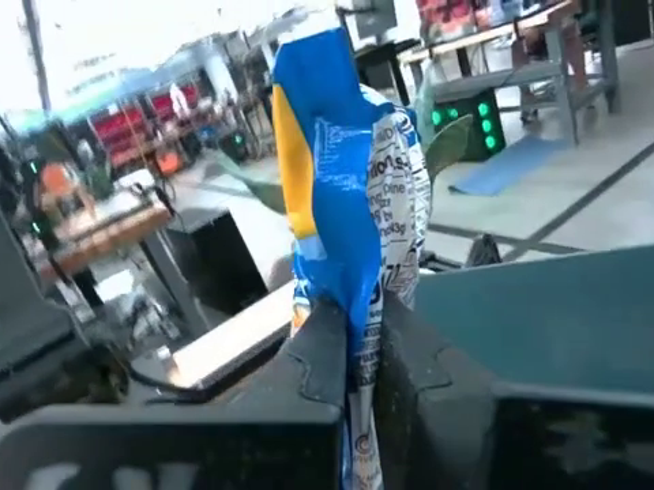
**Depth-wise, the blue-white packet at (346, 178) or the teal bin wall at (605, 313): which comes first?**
the blue-white packet

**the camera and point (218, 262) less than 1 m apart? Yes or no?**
no

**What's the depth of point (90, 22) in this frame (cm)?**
381.9 cm

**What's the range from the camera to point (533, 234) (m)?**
2.159 m

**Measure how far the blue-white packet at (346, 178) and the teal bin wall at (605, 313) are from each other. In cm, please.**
24.2 cm

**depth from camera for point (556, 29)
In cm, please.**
275.8 cm

